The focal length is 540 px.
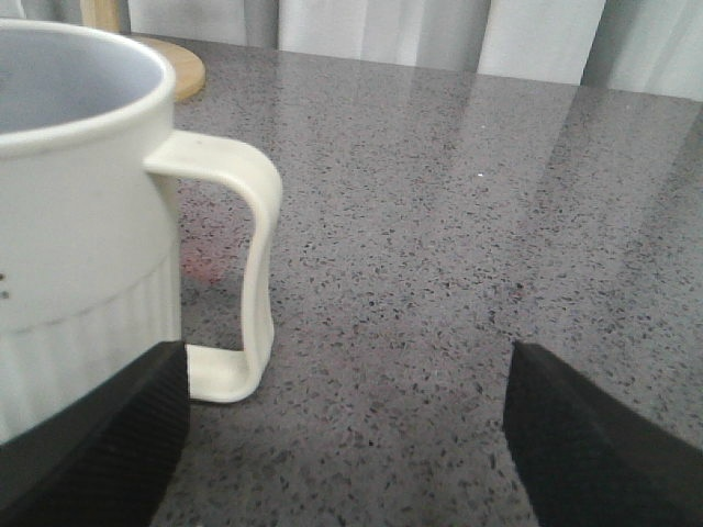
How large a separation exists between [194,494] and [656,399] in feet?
0.50

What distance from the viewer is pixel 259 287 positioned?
138 mm

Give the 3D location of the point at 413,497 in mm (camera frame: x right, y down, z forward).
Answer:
(18, 67, 149)

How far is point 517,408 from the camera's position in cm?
11.0

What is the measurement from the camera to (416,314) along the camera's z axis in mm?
212

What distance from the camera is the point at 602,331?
0.21 metres

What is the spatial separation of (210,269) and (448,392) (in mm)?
106

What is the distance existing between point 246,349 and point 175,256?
0.03 meters

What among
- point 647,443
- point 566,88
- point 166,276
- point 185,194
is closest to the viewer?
point 647,443

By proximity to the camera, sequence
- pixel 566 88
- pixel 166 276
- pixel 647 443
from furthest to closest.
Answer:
pixel 566 88 → pixel 166 276 → pixel 647 443

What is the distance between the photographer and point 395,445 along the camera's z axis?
0.16 meters

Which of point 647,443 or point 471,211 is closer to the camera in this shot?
point 647,443

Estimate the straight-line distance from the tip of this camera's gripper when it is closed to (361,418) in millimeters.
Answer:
56

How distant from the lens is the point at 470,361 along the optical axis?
0.19 m

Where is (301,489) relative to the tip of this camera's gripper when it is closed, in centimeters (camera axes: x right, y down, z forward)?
(-1.6, 3.3, 3.1)

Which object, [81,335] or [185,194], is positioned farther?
[185,194]

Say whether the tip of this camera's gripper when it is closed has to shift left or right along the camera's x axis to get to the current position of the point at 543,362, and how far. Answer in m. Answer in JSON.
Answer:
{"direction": "right", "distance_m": 0.034}

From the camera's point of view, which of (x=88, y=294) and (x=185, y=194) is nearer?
(x=88, y=294)

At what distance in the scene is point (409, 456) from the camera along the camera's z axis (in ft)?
0.52

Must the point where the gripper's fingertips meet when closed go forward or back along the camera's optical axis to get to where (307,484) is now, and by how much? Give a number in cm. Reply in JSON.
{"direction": "forward", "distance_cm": 3.2}

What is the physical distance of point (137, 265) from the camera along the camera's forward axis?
0.13 meters

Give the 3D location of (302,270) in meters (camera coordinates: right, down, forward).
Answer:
(-0.019, 0.008, 0.227)

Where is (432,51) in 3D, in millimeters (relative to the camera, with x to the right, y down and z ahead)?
(77, -183, 497)

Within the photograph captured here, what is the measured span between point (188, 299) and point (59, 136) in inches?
4.56

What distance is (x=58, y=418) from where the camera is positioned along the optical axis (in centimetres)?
8.4

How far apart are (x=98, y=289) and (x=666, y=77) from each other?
1.778 feet

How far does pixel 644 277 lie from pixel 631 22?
335 millimetres
